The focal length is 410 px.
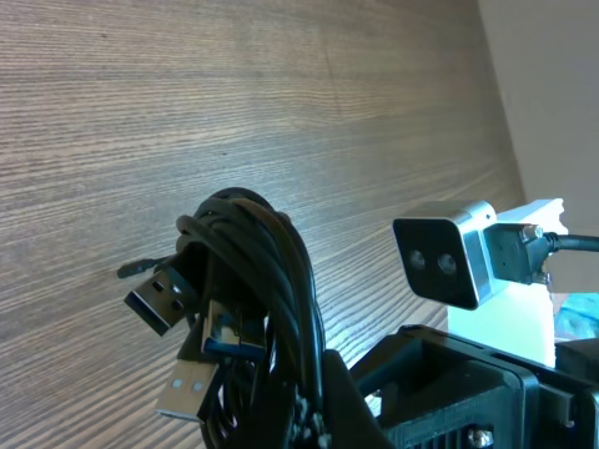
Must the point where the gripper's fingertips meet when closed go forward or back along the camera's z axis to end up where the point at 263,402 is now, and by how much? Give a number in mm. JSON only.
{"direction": "back", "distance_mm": 28}

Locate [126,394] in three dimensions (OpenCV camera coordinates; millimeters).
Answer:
(-104, 102, 246)

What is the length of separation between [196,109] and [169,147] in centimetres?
3.9

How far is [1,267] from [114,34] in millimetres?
160

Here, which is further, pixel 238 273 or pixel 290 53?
pixel 290 53

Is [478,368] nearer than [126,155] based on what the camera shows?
Yes

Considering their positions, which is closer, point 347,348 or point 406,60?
point 347,348

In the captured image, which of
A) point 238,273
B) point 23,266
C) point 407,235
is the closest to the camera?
point 238,273

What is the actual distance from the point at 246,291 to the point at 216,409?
0.027m

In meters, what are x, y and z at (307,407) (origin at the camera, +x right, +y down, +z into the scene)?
(0.001, 0.031, 0.068)

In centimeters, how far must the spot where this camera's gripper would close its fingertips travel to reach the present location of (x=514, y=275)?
10.2

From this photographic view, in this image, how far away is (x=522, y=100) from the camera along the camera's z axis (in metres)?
0.707

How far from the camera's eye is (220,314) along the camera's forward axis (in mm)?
93

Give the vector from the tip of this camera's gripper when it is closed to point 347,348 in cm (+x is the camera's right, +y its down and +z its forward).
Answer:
(4.2, 8.2, 28.3)

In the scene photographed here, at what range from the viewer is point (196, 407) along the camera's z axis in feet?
0.293

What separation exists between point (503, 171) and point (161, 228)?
619 mm

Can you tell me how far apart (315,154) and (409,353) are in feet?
0.786

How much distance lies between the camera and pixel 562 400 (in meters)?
0.136

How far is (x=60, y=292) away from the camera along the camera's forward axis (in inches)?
9.05

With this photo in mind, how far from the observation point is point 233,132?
0.322 m

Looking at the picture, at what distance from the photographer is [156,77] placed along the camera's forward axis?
28.4cm

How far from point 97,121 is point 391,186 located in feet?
1.006

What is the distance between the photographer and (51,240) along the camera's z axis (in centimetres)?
23.0

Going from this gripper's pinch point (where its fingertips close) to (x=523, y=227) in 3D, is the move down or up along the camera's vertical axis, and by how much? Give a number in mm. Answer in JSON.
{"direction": "up", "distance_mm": 33}

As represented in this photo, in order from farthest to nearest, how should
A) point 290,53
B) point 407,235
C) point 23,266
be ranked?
1. point 290,53
2. point 23,266
3. point 407,235

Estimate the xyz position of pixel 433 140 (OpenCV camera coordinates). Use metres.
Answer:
(0.181, -0.114, 0.538)

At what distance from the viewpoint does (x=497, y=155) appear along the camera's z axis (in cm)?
68.2
